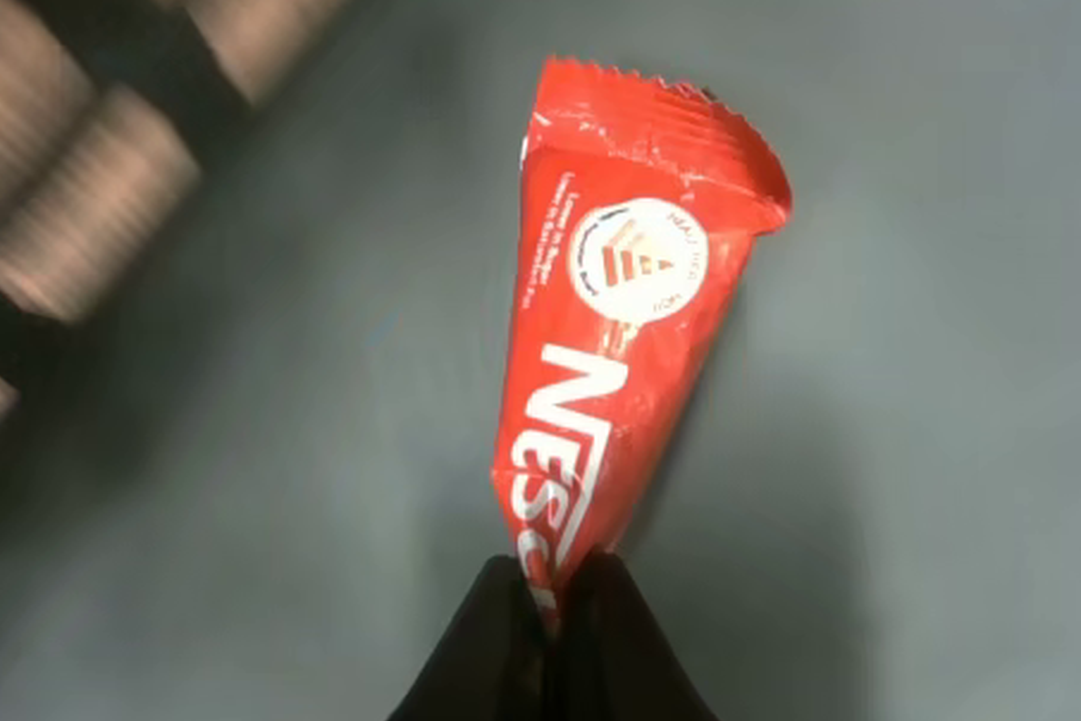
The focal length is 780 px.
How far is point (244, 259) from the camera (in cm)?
11.4
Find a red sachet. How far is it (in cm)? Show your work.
Pixel: (655, 175)
Endpoints: (581, 559), (675, 86)
Size in the image = √((675 - 581)² + (559 - 86)²) = 482 px
True size ≈ 5.5 cm
Depth = focal length × true size / size in the image = 780 × 5.5 / 482 = 8.9 cm
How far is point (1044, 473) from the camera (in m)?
0.117
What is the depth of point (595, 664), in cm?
7.0
